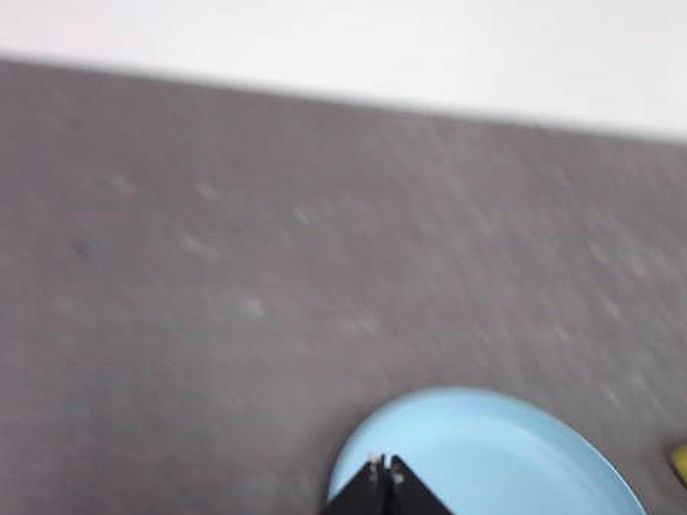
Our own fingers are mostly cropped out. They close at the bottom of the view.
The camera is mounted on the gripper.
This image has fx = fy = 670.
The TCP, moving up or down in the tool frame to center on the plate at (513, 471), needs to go 163 mm down.
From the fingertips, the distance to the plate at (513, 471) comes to 335 mm.
